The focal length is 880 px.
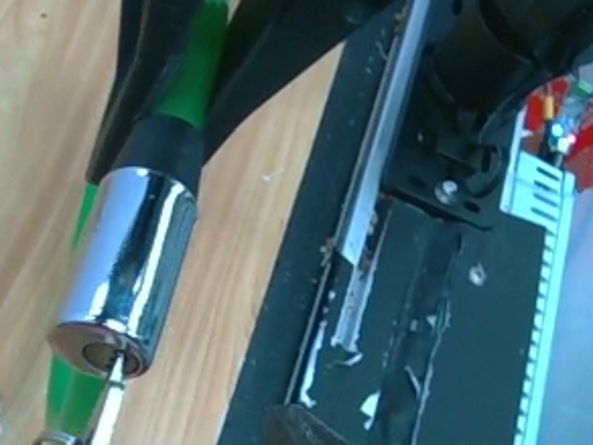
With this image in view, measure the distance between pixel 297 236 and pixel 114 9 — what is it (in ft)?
0.562

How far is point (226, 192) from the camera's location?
48.6 centimetres

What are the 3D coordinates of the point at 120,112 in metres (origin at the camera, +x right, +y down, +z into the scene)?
(-0.041, -0.025, 0.201)

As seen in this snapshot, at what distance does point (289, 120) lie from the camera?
1.728 ft

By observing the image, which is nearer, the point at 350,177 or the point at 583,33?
the point at 583,33

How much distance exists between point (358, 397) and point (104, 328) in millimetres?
318

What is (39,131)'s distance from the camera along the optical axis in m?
0.457

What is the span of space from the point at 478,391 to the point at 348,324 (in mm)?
77

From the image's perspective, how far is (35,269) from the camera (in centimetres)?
42.1

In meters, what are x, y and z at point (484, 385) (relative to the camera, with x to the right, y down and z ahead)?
(0.096, 0.087, 0.488)

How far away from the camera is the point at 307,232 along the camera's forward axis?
1.643 ft

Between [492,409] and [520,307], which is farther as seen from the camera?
[520,307]

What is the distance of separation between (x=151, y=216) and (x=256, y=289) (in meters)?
0.295

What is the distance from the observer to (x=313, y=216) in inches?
19.99

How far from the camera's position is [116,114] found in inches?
7.96

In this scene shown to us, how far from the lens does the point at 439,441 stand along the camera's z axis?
1.515ft

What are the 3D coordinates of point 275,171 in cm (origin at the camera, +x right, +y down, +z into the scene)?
(-1.4, -2.8, 50.4)

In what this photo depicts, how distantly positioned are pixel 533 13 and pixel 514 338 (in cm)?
17.0

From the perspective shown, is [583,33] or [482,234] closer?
[583,33]

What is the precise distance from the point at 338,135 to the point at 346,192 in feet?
0.123

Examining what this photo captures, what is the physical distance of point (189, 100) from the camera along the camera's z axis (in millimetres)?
201
